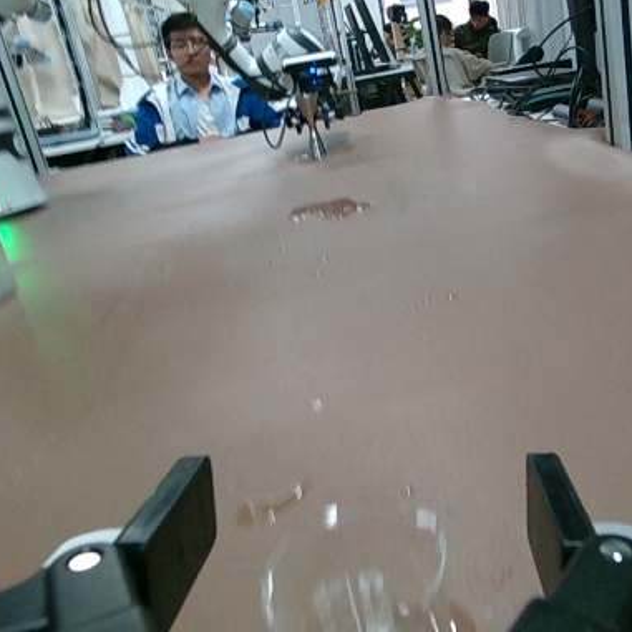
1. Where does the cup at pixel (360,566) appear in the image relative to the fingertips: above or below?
Below.
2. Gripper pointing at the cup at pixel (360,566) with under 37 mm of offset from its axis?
No.
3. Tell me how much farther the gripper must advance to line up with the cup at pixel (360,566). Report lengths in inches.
3.0 in.
